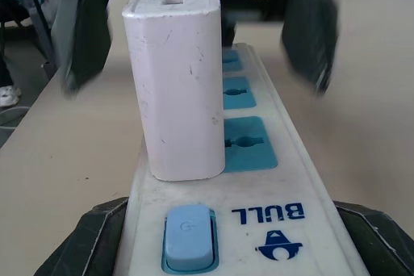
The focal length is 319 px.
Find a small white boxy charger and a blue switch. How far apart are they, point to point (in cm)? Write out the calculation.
Small white boxy charger: pixel (176, 82), depth ~ 7.5 cm
Blue switch: pixel (187, 239), depth ~ 7.1 cm
Offset in the image plane ~ 3.6 cm
Depth offset = 7.5 - 7.1 = 0.4 cm
Straight-line distance = sqrt(offset in the image plane**2 + depth offset**2) = sqrt(3.6**2 + 0.4**2) = 3.6 cm
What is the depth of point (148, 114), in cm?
8.1
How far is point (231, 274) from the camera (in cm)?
6.8
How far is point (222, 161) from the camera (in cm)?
9.1
